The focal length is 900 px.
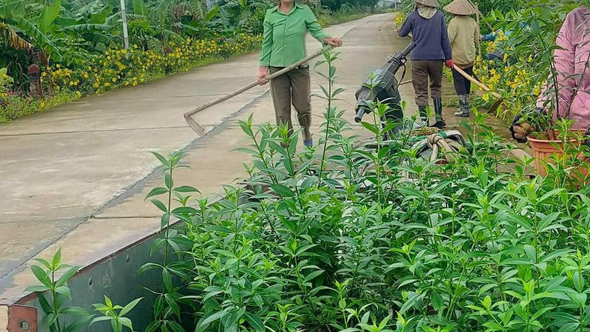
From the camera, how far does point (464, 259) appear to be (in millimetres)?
1839

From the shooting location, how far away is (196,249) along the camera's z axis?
2256 millimetres

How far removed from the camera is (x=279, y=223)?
94.3 inches

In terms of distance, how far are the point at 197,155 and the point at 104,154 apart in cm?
116

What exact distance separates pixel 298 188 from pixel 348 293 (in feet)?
1.43

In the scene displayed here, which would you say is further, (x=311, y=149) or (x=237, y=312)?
(x=311, y=149)

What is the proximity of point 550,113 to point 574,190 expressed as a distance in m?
0.78

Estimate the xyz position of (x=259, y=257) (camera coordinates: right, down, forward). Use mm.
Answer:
(-79, 211, 2069)

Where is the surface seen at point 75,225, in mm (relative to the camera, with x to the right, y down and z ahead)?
(-1591, 438, 6712)

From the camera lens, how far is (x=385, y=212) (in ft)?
7.73

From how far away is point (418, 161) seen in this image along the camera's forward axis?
104 inches

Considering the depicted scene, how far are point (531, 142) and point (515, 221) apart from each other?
49.0 inches

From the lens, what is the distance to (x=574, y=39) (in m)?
3.35

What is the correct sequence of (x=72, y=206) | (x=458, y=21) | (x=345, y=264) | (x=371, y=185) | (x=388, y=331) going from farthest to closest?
(x=458, y=21)
(x=72, y=206)
(x=371, y=185)
(x=345, y=264)
(x=388, y=331)

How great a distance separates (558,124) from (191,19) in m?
21.6

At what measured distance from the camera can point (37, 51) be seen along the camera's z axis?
50.5 feet

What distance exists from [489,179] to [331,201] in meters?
0.48

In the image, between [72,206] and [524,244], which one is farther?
[72,206]

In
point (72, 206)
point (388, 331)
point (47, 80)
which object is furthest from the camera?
point (47, 80)

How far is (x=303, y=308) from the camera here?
211cm

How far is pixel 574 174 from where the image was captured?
2629mm

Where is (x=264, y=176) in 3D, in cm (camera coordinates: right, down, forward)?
(-9, 3, 274)

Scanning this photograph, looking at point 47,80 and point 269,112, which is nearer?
point 269,112
